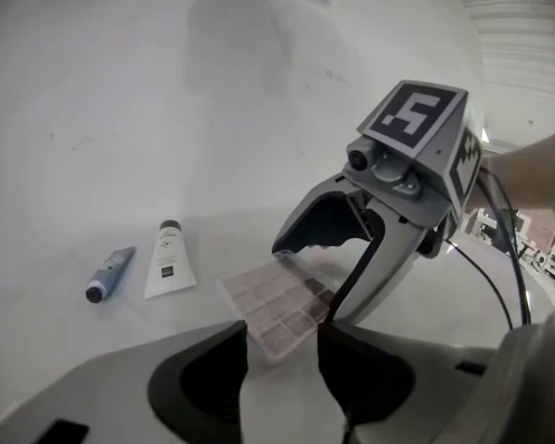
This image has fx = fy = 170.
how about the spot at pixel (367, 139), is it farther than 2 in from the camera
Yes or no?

Yes.

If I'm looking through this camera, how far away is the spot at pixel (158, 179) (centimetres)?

About 25.2 cm from the camera.

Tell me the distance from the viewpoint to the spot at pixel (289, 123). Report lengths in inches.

12.4 in.

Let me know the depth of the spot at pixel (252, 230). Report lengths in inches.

Maybe 10.3 in.

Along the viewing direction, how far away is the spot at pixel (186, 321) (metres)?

Its depth is about 0.107 m.

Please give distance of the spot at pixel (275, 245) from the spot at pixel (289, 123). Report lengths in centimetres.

That's roughly 26.5 cm.

